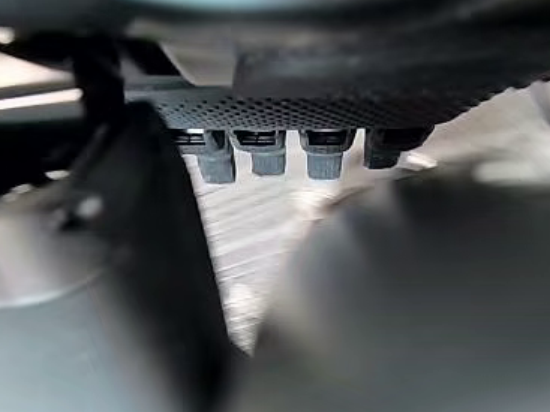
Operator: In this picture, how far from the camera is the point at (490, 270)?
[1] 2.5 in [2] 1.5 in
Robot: 1
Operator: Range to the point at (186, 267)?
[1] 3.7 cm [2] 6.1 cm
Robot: 2
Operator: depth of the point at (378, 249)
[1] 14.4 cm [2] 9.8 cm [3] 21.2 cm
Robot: 2
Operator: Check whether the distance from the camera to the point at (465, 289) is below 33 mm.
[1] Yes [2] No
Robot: 2
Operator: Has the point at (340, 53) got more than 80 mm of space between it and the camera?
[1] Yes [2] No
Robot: 2
